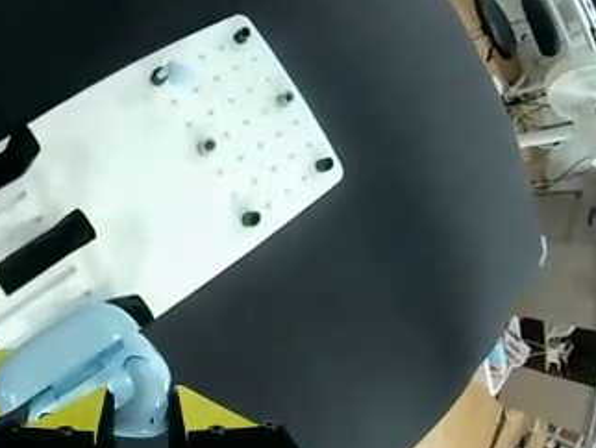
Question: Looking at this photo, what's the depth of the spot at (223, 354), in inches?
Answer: About 10.9 inches.

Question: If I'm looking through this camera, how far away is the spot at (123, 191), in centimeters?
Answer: The camera is 23.8 centimeters from the spot at (123, 191).

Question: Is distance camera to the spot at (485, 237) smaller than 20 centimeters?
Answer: No.

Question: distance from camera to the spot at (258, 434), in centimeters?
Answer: Close to 9.5 centimeters.

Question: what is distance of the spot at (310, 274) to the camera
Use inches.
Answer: I'd say 12.6 inches.

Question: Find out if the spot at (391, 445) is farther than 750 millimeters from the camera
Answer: No.

